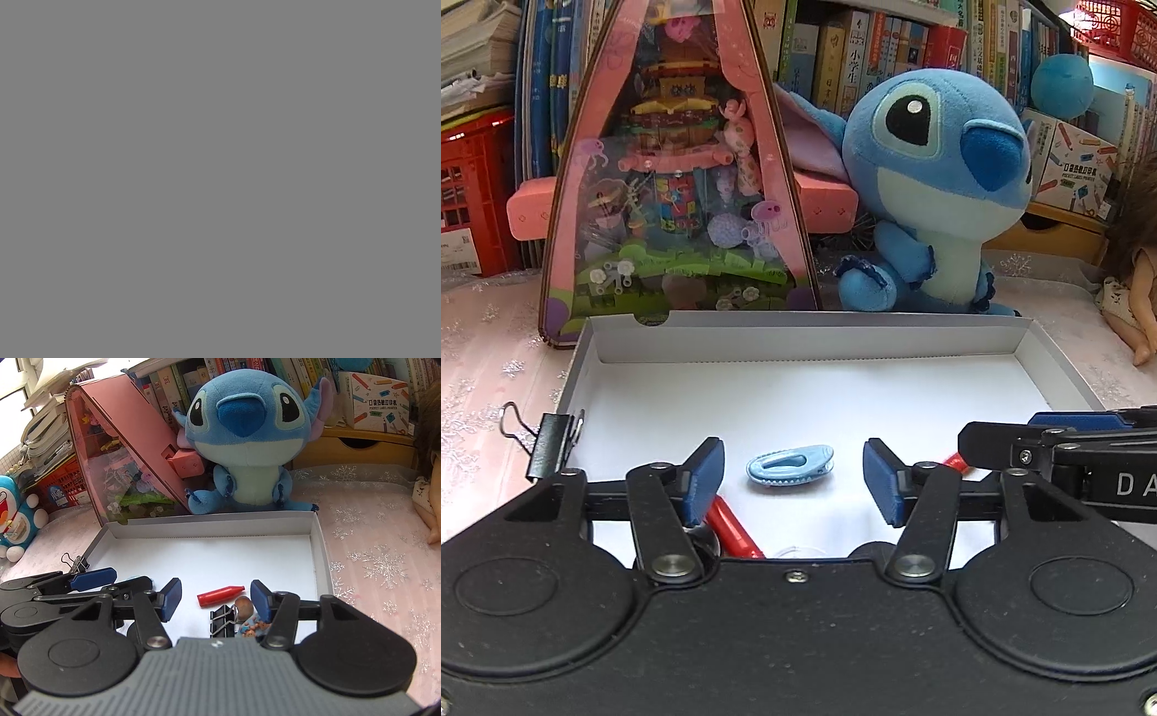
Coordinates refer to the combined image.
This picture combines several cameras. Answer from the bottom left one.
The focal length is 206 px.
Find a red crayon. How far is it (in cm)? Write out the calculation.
Position in the image: (220, 595)
Opposite edges: (198, 603), (245, 589)
Size in the image = √((245 - 198)² + (603 - 589)²) = 49 px
Real size ≈ 4.6 cm
Distance = focal length × real size / size in the image = 206 × 4.6 / 49 = 19.3 cm
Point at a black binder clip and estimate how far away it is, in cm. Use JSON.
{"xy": [222, 622], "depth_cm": 16.4}
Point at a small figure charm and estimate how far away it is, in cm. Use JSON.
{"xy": [252, 627], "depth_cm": 15.3}
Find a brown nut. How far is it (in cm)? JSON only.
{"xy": [244, 606], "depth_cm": 16.4}
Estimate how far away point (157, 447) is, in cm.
24.7
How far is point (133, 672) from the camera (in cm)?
4.1
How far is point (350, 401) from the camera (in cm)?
21.0
